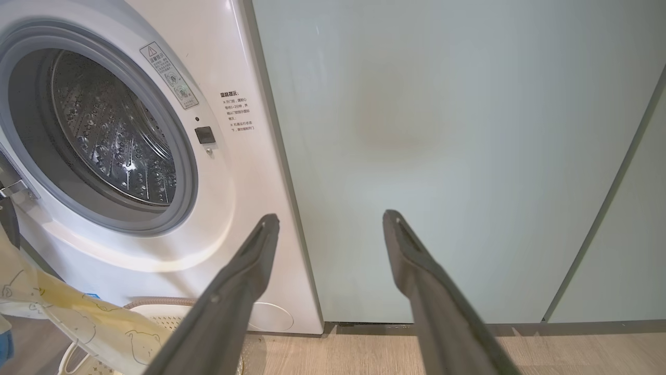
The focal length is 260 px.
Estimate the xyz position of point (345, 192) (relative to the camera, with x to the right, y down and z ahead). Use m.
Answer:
(0.017, 0.005, 0.351)

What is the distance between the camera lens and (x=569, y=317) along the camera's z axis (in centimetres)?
46.0

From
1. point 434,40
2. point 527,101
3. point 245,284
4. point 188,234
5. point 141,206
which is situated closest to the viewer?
point 245,284

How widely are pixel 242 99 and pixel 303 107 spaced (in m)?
0.072

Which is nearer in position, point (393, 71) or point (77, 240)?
point (393, 71)

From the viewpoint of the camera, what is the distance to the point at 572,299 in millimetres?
432

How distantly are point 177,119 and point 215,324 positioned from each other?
1.154ft

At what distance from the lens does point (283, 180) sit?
0.350 m

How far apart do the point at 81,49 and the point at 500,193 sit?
0.569 metres

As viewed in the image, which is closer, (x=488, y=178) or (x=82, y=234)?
(x=488, y=178)

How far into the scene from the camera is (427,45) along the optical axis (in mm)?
249

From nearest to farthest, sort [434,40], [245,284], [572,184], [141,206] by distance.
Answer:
1. [245,284]
2. [434,40]
3. [572,184]
4. [141,206]

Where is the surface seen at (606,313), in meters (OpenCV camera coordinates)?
(0.517, 0.233, 0.447)

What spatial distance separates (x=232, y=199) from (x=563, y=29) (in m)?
0.436

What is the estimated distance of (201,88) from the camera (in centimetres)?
28.9

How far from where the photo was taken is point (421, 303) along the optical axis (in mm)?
74

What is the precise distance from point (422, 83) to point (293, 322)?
51.6cm

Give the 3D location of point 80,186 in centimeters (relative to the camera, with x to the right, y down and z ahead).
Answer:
(-48.7, -0.6, 46.6)

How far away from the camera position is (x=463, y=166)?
1.033 feet

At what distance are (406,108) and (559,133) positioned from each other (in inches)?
7.11

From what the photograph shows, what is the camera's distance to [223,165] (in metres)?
0.365

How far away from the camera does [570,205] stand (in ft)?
1.087

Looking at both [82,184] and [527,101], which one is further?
[82,184]
